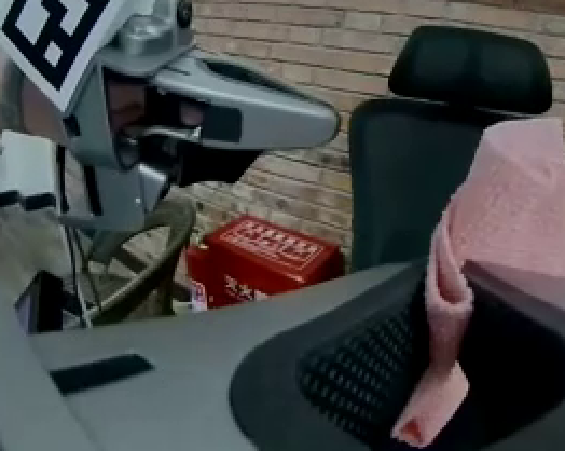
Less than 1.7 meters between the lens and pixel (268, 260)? Yes
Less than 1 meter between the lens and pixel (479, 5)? Yes
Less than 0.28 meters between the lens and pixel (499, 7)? No
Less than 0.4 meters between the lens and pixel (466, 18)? No
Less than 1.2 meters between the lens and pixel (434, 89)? Yes
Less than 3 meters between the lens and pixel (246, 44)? Yes
